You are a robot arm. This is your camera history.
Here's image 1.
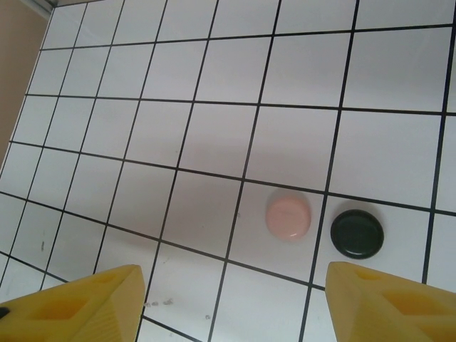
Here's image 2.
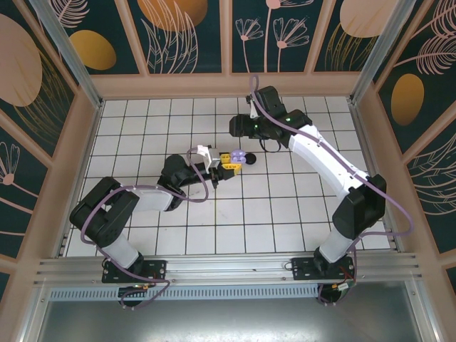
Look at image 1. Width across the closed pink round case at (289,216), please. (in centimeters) Approx. 4.7 centimeters.
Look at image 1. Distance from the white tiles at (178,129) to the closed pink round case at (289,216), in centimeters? Approx. 20.4 centimeters.
